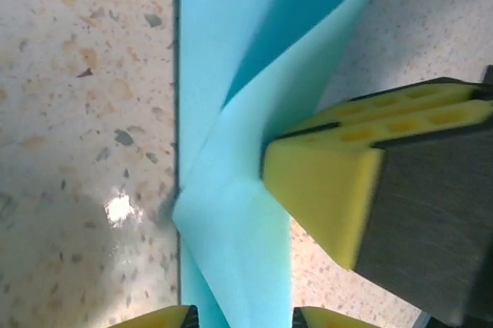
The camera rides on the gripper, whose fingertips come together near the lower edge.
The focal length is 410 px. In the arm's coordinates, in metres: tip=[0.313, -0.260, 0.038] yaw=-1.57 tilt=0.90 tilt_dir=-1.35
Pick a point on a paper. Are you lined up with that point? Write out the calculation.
Paper: at (266, 24)
Where the gripper would land, going straight down: (166, 284)
Gap right in the image ≈ 0.038 m
Gap up in the image ≈ 0.067 m
Image right, in the arm's axes = (cos(yaw), sin(yaw)) = (cos(-1.57), sin(-1.57)) = (0.001, -1.000)
Image up, in the arm's axes = (-sin(yaw), cos(yaw)) = (1.000, 0.001)
Move = gap right × image right + gap up × image up = 0.038 × (0.001, -1.000) + 0.067 × (1.000, 0.001) = (0.067, -0.038) m
New position = tip + move = (0.313, -0.260) + (0.067, -0.038) = (0.380, -0.298) m
Distance to move = √(0.067² + (-0.038)²) = 0.077 m
Lined up (within 0.02 m)? 0.077 ≥ 0.02, so no
